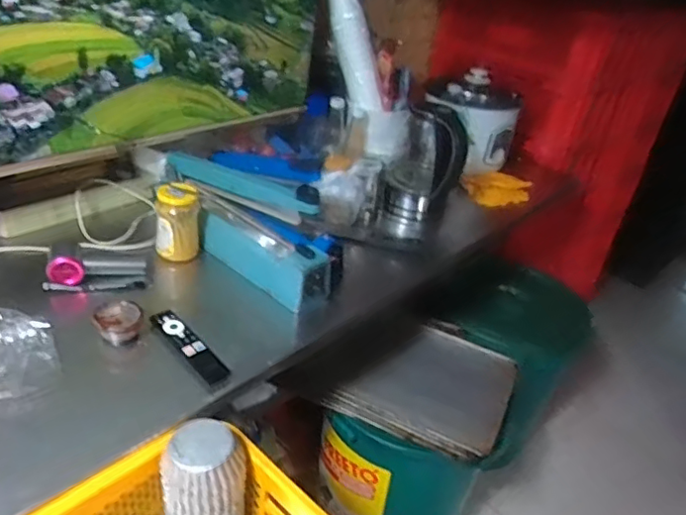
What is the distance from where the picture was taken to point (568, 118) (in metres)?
1.597

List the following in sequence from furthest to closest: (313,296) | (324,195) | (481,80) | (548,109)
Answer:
(548,109), (481,80), (324,195), (313,296)

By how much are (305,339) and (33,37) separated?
635 millimetres

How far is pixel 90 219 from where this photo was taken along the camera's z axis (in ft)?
3.584

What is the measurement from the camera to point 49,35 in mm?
826

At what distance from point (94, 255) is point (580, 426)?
1.532 metres

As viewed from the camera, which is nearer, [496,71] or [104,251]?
[104,251]

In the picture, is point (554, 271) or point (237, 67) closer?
point (237, 67)

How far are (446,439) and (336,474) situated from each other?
13.12 inches

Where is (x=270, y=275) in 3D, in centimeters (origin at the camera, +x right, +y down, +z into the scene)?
(-12.7, 3.2, 98.3)

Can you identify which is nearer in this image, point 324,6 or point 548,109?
point 324,6

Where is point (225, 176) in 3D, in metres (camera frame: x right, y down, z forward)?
(-0.222, -0.152, 1.053)

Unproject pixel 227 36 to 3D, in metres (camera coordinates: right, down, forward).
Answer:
(-0.220, -0.419, 1.061)

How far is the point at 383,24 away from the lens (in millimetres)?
1532

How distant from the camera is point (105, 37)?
0.888 metres

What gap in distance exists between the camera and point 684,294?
2597 millimetres

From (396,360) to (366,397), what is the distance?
10.9 cm

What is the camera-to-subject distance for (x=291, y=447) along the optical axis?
1.648 meters

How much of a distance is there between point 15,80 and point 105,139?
17.7cm

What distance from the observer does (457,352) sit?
4.187 feet

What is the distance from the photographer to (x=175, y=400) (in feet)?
2.529

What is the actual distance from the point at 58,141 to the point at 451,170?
2.504 ft

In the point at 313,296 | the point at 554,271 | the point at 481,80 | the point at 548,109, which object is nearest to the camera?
the point at 313,296
